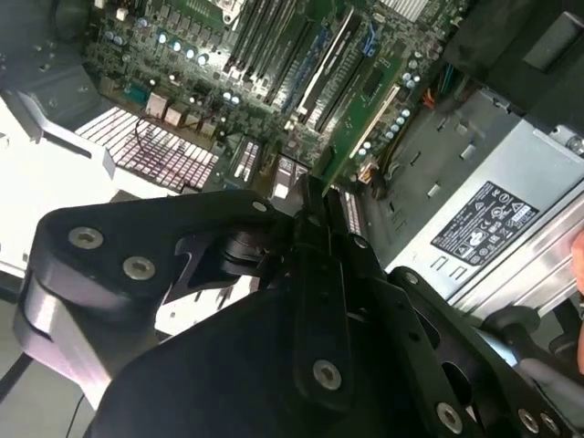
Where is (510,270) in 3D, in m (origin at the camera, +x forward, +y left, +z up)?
(0.500, -0.307, -0.076)

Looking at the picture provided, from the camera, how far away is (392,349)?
0.265ft

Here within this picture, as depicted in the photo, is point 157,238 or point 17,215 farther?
point 17,215

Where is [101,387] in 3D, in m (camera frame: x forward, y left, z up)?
(0.066, 0.035, -0.032)

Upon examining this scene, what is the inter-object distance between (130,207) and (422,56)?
13.41 inches

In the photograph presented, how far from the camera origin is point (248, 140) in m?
0.391

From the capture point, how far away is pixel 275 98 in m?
0.374

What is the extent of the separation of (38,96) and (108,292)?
268mm

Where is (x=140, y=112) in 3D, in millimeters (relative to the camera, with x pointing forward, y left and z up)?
(360, 151, 104)

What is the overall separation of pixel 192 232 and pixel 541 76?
237mm

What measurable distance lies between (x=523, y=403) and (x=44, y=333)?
4.40 inches

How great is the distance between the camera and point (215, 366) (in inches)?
2.58

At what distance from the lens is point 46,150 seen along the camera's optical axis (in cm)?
27.3

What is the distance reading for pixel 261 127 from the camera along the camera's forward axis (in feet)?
1.291

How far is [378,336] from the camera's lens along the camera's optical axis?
0.089m

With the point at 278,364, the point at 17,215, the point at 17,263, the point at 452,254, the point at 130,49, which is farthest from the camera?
the point at 17,263

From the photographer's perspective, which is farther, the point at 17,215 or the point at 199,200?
the point at 17,215

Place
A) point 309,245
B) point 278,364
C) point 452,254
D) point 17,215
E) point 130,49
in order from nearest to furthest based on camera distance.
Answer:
point 278,364 → point 309,245 → point 452,254 → point 130,49 → point 17,215

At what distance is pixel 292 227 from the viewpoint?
0.123 m

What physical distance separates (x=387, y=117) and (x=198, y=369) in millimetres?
358

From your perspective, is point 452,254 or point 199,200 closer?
point 199,200

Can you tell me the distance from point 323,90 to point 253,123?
0.082m

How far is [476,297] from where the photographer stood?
531mm
